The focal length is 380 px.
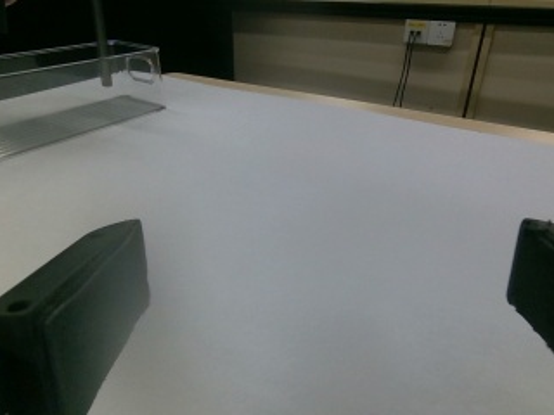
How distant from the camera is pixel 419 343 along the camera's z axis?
0.564 feet

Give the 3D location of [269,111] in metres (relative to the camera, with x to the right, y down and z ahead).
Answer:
(-0.009, -0.118, 0.464)

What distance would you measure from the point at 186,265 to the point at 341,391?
0.116 metres

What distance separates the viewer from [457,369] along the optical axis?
0.160 m

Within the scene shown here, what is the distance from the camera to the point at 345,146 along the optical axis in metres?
0.368

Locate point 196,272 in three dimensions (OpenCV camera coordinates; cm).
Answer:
(-4.6, 3.8, 22.1)

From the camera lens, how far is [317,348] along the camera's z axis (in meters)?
0.173

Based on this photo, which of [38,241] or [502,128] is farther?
[502,128]

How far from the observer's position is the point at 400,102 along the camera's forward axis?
151.9 centimetres

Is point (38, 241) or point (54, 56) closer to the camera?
point (38, 241)

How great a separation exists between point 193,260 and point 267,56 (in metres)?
1.644

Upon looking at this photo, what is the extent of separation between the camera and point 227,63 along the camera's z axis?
1.479m

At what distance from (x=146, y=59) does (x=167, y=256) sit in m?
0.301

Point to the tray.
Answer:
[40, 66]

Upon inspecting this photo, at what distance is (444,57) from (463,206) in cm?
132.8

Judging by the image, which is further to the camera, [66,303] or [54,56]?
[54,56]

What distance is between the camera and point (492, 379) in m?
0.154

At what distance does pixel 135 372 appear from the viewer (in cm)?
16.7
